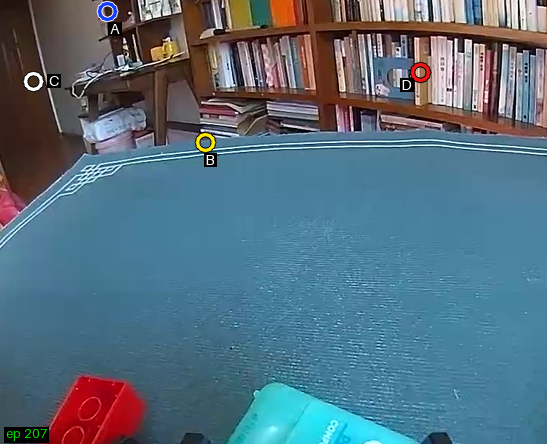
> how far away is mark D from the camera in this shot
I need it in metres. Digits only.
1.20
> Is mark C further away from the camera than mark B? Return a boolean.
True
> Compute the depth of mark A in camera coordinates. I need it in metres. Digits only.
2.51
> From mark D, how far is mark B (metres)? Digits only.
0.88
